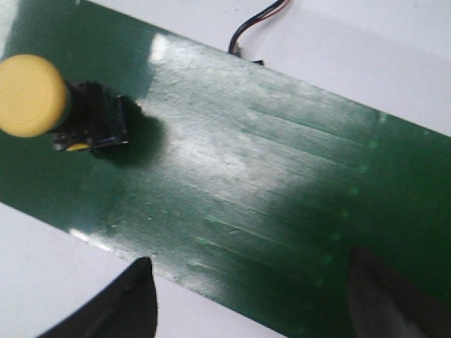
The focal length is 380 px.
[request] Estimate the sideways and vertical offset of the yellow button at x=32, y=83 from the gripper's line of sight. Report lengths in cm. Return JSON. Use signs: + is right and up.
[reply] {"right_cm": -10.1, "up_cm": 4.9}
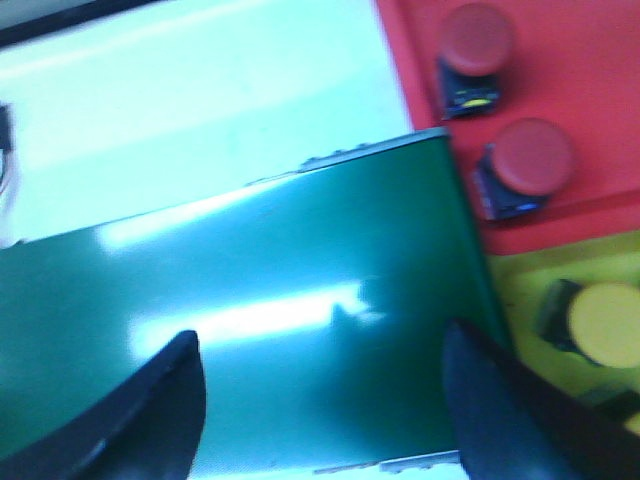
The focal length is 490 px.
[request] Estimate the sideways and vertical offset of the red tray at x=572, y=74 from the gripper's line of sight. Report lengths in cm. Return JSON. Positive means right and up.
[reply] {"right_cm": 15.6, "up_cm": 5.2}
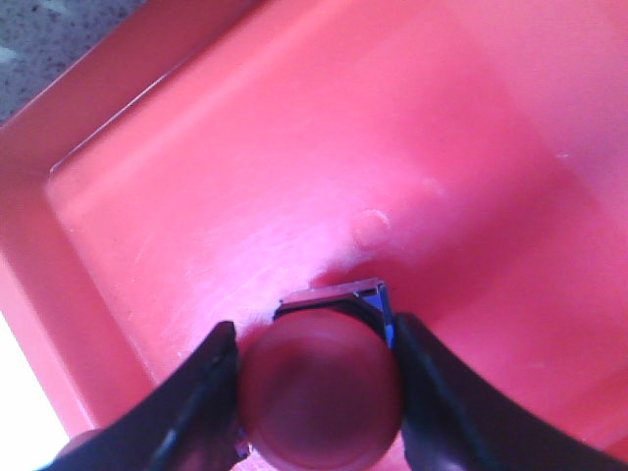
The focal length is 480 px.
[request] Estimate the sideways and vertical offset of the red tray at x=433, y=147 from the gripper's line of sight. Report lengths in cm. Return JSON. Positive means right and up.
[reply] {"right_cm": 4.4, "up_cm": 3.3}
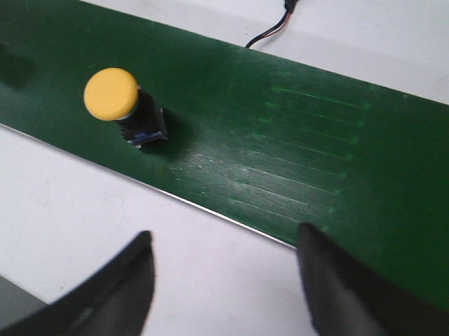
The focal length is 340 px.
[request] Estimate the sideways and vertical offset of the yellow button at x=111, y=90 from the gripper's line of sight. Report lengths in cm. Return JSON. Count right and up as positive.
[reply] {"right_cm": -7.9, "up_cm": 3.3}
